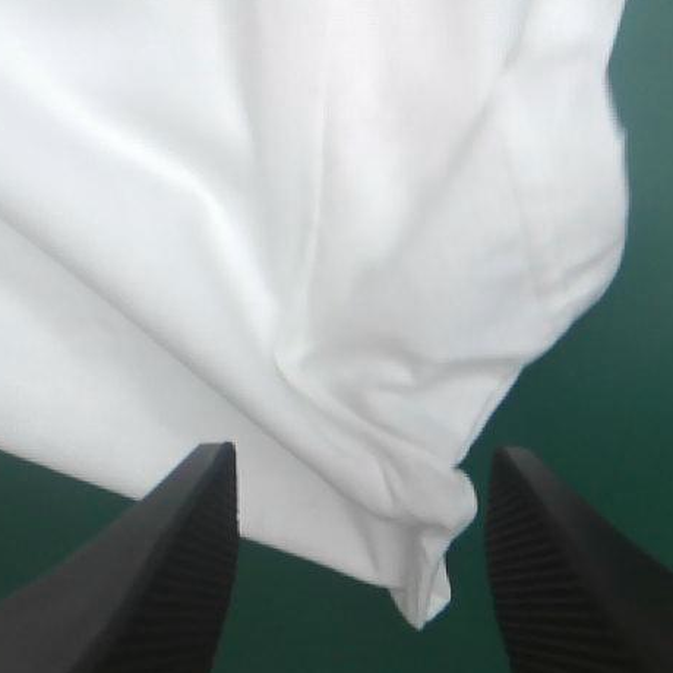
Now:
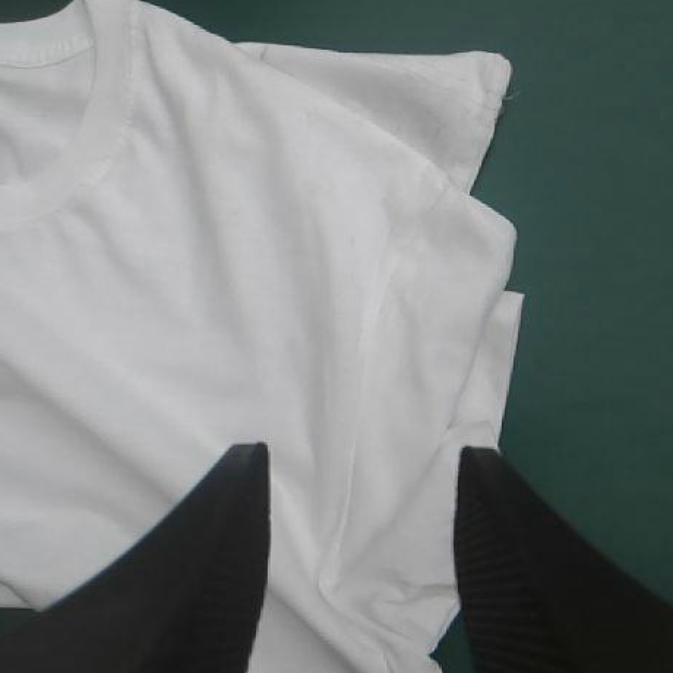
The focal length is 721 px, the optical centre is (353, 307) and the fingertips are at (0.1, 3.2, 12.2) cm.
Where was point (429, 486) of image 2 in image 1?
[462, 184]
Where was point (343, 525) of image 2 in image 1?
[310, 259]
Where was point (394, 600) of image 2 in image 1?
[398, 385]
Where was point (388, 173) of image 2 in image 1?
out of view
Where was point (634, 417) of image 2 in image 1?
out of view
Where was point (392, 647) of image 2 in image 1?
[395, 458]
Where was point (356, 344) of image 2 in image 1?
out of view
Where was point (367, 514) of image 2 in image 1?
[353, 236]
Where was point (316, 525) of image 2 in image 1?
[267, 259]
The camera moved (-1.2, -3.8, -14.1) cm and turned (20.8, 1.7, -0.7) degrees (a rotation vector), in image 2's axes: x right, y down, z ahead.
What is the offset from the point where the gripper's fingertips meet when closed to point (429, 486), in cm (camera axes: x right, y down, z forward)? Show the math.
In image 1: (462, 184)
Lens distortion: too large to triangulate
Depth by eye ≈ 31.8 cm
Right of the camera = (x − centre x) × depth ÷ focal length = (429 − 353) × 31.8 ÷ 721 = 3.4 cm
Down from the camera = (y − centre y) × depth ÷ focal length = (486 − 307) × 31.8 ÷ 721 = 7.9 cm
From the fingertips = (right, down, depth) − fingertips = (3.4, 7.9, 31.8) − (0.1, 3.2, 12.2) = (3.3, 4.7, 19.6) cm
Would closing now pinch that exact spot? no
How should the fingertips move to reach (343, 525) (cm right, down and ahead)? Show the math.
In image 1: (310, 259)
Lens distortion: small
Corrected for the turn = (310, 259) rotated by (-20.8, -1.7, 0.7) degrees = (285, 527)
Disparity in x = 285 − 343 = -58 px
Pixels from centre = 285 − 353 = -68 px
Depth = (focal length × move right − pixels from centre × move ahead) ÷ disparity = (721 × (-1.2) − (-68) × (-14.1)) ÷ (-58) = (-865.2 − 958.8) ÷ (-58) = -1824 ÷ (-58) = 31.4 cm
Right of the camera = (x − centre x) × depth ÷ focal length = (343 − 353) × 31.4 ÷ 721 = -0.4 cm
Down from the camera = (y − centre y) × depth ÷ focal length = (525 − 307) × 31.4 ÷ 721 = 9.5 cm
From the fingertips = (right, down, depth) − fingertips = (-0.4, 9.5, 31.4) − (0.1, 3.2, 12.2) = (-0.5, 6.3, 19.2) cm
Would closing now pinch that exact spot? no
